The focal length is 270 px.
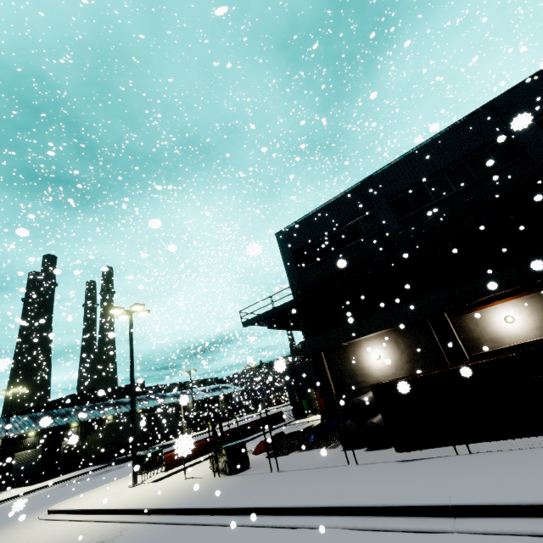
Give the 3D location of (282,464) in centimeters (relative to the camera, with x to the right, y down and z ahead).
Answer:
(46, 833, 1171)

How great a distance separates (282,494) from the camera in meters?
7.84

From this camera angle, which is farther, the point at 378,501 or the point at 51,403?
the point at 51,403

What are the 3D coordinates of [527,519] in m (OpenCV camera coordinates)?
(4.20, 4.07, 4.45)

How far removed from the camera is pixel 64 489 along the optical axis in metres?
22.3

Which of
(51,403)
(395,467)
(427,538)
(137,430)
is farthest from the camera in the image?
(51,403)

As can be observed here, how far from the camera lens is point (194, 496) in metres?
9.82

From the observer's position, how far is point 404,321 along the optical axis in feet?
50.1

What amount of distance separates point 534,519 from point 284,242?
19.8m

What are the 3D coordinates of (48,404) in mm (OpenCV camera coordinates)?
(-31992, 19073, 39000)

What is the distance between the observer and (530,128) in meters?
14.6

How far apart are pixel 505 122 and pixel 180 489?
24.8 m

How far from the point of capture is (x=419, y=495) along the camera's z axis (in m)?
5.73

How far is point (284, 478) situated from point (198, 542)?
3.25 meters

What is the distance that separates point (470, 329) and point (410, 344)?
10.3 feet

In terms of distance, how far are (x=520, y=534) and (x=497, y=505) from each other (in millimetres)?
492

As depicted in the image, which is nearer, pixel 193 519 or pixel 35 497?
pixel 193 519

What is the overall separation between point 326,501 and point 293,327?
18.6 m

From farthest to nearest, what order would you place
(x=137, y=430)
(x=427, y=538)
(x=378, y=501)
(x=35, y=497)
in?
(x=137, y=430), (x=35, y=497), (x=378, y=501), (x=427, y=538)

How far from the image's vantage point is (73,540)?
374 inches

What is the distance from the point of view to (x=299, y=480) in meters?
8.62

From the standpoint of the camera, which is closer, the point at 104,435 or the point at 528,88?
the point at 528,88

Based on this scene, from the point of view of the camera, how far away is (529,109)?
49.1 feet
